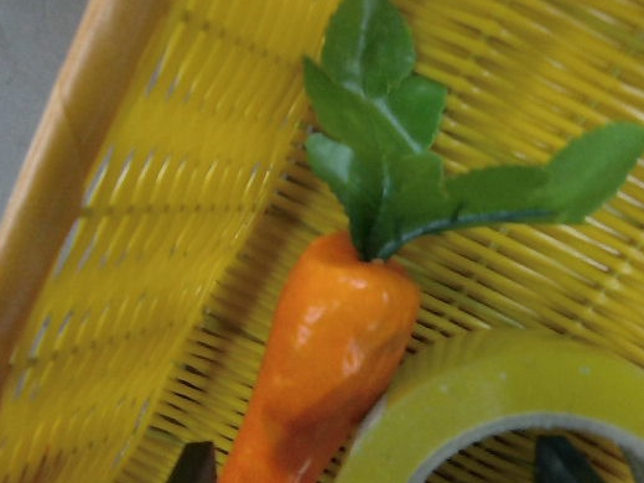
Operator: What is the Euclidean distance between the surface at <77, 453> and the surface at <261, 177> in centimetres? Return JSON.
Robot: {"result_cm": 9.7}
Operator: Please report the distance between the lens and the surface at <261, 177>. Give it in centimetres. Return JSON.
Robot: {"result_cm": 16.3}
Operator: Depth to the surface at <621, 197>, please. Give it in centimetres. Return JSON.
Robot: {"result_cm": 15.7}
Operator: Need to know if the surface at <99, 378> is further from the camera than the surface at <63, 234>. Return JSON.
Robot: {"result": true}
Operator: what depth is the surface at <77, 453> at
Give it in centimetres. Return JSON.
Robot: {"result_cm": 16.8}
